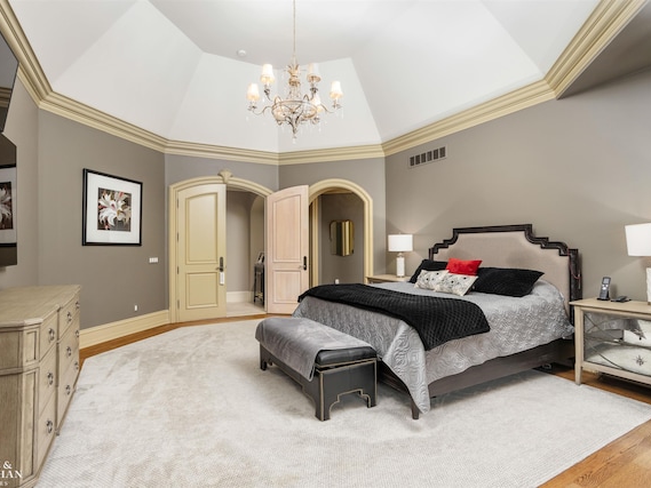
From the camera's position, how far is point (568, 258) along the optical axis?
3670 millimetres

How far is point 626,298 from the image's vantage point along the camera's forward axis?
3.15 metres

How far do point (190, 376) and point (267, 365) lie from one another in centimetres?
72

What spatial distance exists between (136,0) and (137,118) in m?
1.61

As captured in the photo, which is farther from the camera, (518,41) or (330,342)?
(518,41)

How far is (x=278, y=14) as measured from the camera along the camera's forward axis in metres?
4.22

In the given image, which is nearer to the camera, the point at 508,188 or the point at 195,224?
the point at 508,188

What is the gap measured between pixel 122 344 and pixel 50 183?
2080 millimetres

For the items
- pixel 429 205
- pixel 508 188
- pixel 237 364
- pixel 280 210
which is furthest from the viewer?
pixel 280 210

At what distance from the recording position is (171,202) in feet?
19.1

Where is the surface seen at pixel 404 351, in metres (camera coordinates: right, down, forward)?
(0.56, 0.77, 2.58)

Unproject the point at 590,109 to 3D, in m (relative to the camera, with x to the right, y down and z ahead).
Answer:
(2.59, -1.32, 3.57)

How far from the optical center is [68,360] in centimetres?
250

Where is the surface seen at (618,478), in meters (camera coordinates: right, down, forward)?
(1.53, 1.22, 1.91)

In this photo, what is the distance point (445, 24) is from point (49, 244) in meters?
5.13

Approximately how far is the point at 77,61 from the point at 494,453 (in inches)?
206

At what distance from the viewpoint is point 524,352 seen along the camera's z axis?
3190 millimetres

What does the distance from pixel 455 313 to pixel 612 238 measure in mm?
1903

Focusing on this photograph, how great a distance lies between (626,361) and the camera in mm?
2916

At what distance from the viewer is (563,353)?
11.5ft

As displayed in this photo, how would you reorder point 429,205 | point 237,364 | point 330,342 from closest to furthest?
1. point 330,342
2. point 237,364
3. point 429,205

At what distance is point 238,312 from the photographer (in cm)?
669

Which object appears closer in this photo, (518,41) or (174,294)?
(518,41)
